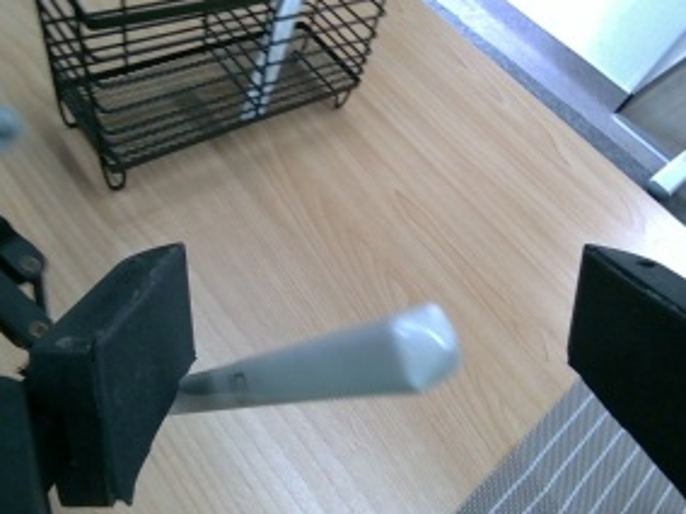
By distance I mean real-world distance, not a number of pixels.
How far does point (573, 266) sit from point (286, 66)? 276 millimeters
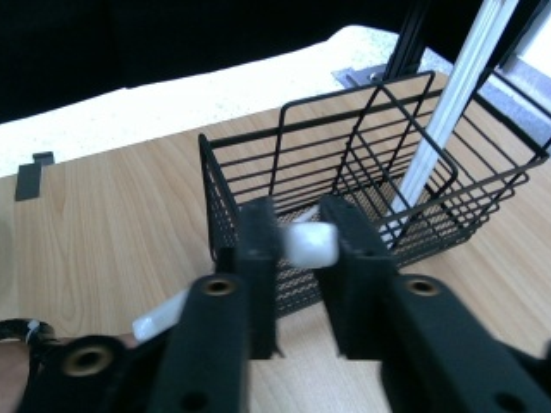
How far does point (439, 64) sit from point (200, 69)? 1016 millimeters
